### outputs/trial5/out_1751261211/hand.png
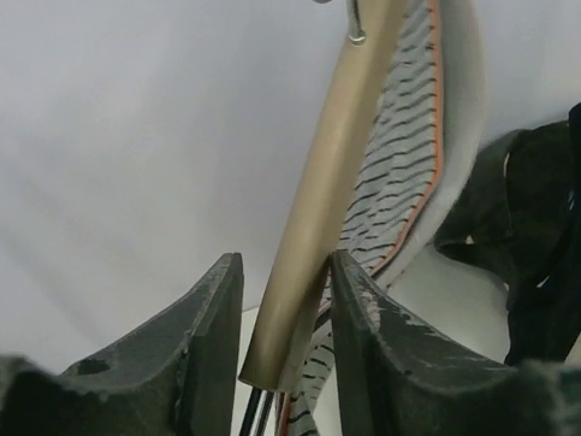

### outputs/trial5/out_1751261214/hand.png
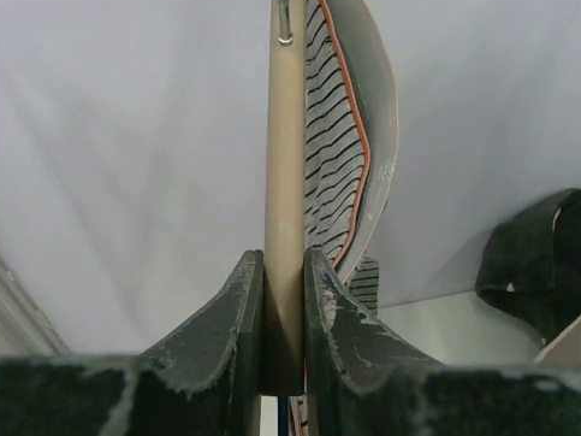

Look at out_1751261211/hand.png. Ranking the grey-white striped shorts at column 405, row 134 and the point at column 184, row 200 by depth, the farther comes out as the point at column 184, row 200.
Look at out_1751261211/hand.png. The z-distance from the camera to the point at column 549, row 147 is 52.2 cm.
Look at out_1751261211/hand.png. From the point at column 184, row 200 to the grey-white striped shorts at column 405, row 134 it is 35.7 cm.
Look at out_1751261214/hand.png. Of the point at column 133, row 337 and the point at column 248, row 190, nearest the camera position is the point at column 248, row 190.
